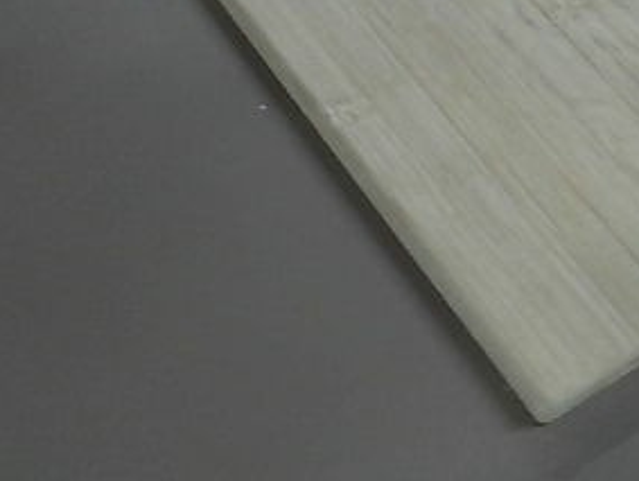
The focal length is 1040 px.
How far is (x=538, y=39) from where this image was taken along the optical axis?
432mm

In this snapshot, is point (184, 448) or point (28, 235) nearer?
point (184, 448)

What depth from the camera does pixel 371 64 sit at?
1.401 feet

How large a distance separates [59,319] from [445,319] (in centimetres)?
13.9

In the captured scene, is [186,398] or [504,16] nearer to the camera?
[186,398]

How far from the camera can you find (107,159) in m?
0.426

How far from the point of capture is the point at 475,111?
413 mm

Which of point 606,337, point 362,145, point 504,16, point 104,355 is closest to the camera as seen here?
point 606,337

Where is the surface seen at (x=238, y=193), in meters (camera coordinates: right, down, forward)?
(-0.031, -0.019, 0.416)

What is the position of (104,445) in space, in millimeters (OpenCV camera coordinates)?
(-72, 69, 362)

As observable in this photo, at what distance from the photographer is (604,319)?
0.361 m

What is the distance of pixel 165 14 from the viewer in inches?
18.37

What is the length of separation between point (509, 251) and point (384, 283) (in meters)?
0.048

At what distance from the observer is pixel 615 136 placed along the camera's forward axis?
404mm

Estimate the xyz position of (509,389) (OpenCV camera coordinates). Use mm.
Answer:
(67, 53, 367)

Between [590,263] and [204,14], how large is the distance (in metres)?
0.206

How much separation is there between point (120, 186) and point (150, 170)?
0.51 inches

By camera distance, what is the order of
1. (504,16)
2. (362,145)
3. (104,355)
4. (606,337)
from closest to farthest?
1. (606,337)
2. (104,355)
3. (362,145)
4. (504,16)

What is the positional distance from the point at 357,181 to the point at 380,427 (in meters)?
0.101

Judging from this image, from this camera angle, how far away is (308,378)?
372 mm

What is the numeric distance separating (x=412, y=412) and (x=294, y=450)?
4.3cm

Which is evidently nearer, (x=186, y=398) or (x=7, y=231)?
(x=186, y=398)

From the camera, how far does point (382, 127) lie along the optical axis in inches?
16.15
